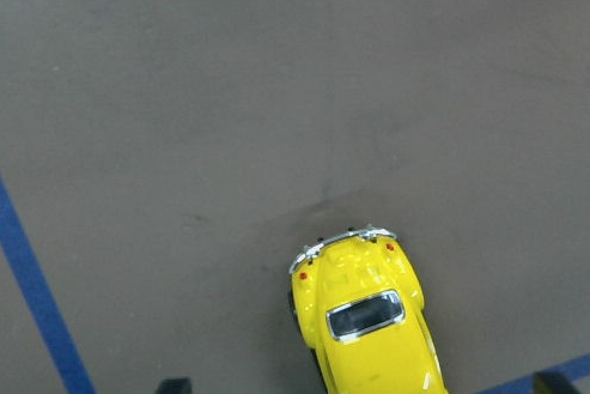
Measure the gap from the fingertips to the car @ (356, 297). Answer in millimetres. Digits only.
38

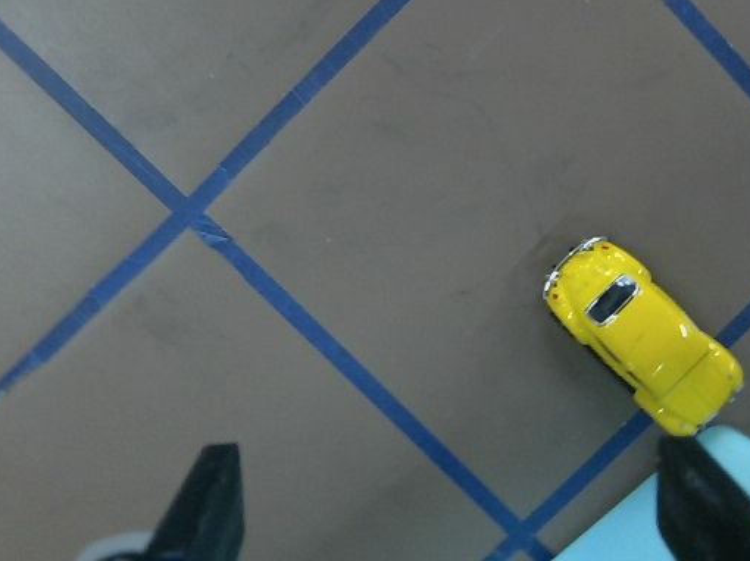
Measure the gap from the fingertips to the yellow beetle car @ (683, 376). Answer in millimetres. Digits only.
196

